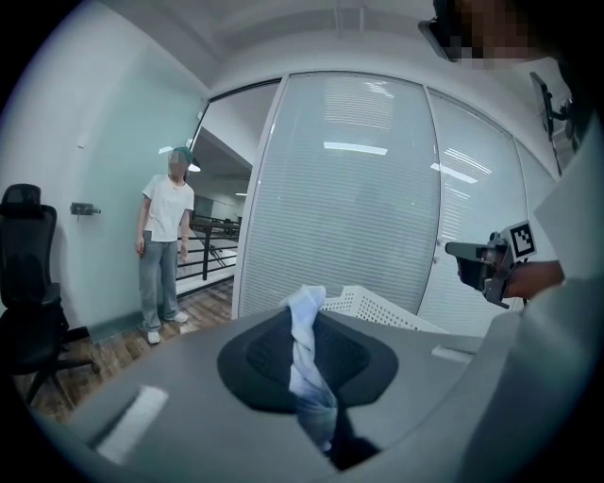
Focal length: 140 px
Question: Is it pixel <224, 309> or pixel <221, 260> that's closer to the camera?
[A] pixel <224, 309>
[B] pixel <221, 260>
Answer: A

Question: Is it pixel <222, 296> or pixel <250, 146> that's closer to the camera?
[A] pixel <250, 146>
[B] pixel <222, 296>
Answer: B

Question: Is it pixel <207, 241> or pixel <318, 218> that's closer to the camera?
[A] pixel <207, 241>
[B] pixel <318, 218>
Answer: B

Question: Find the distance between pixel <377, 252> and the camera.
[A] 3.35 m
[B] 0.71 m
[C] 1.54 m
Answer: B

